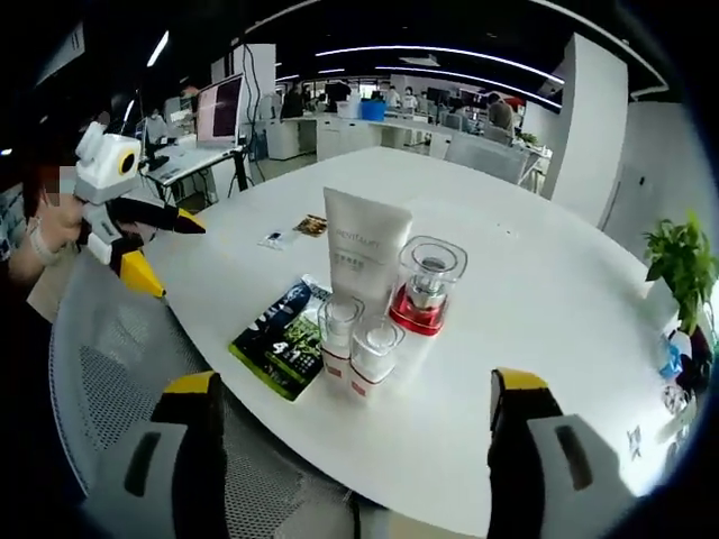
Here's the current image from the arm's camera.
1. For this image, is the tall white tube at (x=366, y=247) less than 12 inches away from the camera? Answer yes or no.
Yes.
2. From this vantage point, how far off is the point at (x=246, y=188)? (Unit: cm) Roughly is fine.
81 centimeters.
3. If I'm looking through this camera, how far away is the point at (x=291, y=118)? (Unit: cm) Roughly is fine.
291 centimeters.
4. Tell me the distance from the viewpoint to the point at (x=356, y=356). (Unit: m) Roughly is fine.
0.15 meters.
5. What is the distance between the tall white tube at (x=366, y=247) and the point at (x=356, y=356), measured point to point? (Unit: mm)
73 millimeters.
